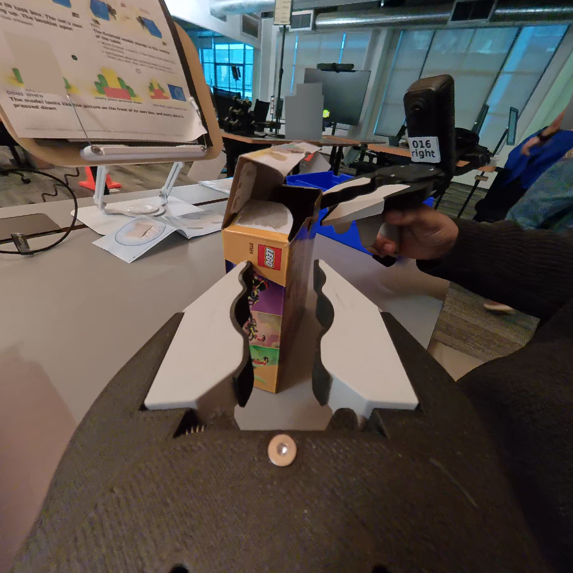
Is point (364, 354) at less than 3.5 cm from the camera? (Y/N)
N.
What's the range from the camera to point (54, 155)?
Around 32.8 cm.
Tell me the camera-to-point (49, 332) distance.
Around 25.3 cm.
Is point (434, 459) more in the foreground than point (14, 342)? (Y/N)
Y.
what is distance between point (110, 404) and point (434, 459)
Around 7.9 cm.
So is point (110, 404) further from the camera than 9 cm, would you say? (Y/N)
N.
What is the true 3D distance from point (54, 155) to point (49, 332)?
Around 24.8 cm.
